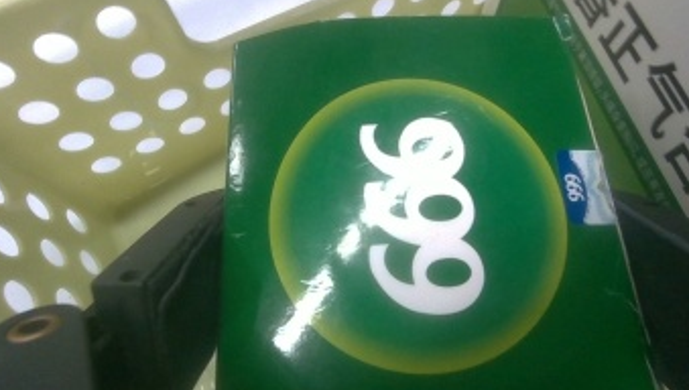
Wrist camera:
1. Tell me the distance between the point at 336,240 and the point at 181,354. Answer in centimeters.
2.9 cm
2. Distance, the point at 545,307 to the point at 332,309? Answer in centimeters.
3.2 cm
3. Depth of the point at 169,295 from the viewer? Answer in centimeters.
6.5 cm
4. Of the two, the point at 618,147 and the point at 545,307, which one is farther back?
the point at 618,147
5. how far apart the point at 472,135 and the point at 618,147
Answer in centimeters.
6.0 cm
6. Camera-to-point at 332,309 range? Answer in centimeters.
6.6 cm
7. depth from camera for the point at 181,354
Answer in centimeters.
6.8 cm
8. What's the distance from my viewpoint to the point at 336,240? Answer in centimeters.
6.9 cm
